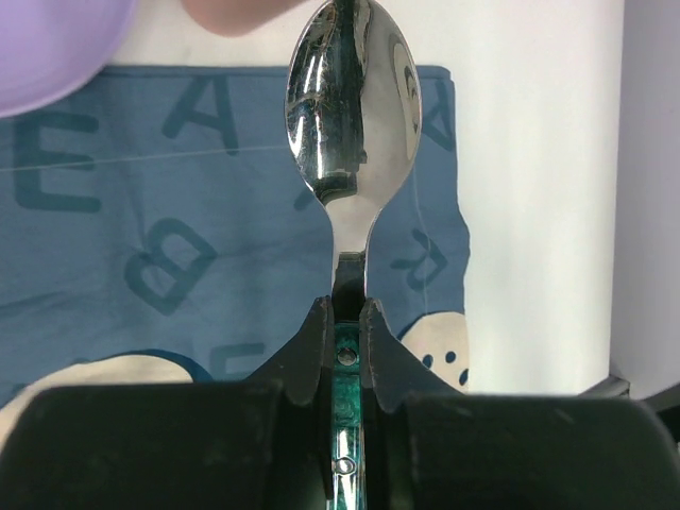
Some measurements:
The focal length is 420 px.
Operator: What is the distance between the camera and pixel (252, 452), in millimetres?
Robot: 38 mm, roughly.
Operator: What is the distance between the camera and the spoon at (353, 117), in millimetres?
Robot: 120 mm, roughly.
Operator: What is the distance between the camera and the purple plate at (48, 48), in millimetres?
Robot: 232 mm, roughly.
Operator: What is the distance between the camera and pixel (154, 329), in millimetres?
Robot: 283 mm, roughly.
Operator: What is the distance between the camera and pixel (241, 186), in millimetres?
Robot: 298 mm, roughly.
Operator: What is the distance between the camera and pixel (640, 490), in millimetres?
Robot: 29 mm, roughly.
